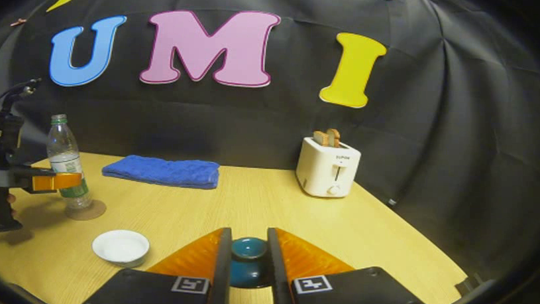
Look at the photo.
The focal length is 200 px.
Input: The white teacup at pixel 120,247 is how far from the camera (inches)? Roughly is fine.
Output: The white teacup at pixel 120,247 sits about 8 inches away.
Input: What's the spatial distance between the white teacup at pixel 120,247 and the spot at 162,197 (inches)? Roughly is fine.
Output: I'd say 8 inches.
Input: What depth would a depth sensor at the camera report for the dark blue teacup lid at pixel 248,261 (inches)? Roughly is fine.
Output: Its depth is about 4 inches.
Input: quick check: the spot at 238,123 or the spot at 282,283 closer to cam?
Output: the spot at 282,283
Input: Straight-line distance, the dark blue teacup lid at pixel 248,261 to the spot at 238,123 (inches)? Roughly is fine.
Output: My estimate is 21 inches.
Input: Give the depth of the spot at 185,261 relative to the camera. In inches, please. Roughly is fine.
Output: 3 inches.
